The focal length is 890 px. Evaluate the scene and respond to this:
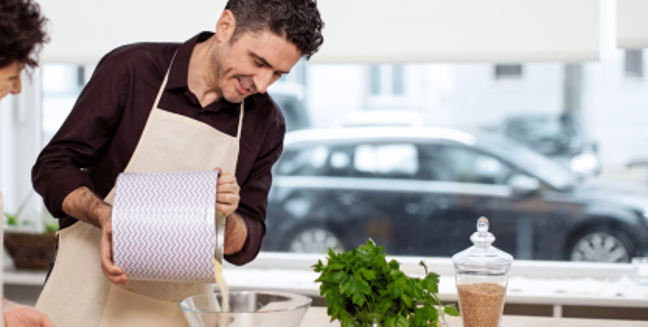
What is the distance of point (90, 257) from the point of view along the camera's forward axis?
6.82ft

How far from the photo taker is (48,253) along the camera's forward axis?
130 inches

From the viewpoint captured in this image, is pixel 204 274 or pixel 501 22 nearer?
pixel 204 274

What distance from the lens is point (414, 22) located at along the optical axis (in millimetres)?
3329

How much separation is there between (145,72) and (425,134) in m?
1.74

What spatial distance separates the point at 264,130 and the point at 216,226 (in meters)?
0.52

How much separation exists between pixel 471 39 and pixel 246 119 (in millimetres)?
1369

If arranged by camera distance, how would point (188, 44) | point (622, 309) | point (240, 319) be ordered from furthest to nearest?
point (622, 309) > point (188, 44) > point (240, 319)

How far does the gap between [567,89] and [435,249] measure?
804 millimetres

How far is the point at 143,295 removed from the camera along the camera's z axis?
2044 millimetres

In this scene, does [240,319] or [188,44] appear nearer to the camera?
[240,319]

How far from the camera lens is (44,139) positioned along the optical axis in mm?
3814

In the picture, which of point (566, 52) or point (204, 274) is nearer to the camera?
point (204, 274)

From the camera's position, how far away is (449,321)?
2264mm

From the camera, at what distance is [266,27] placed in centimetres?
194

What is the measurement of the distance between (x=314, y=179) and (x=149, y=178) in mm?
2053

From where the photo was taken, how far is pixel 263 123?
2.20 m

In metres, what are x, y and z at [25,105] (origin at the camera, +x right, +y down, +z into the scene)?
(-1.28, -0.25, 3.73)

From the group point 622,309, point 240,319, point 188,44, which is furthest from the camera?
point 622,309

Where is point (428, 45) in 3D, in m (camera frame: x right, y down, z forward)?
(0.38, -0.43, 3.32)

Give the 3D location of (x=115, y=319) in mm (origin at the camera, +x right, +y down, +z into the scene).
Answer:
(-491, 369, 2060)

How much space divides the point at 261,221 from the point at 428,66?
1.60 metres

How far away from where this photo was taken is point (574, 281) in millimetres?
3344
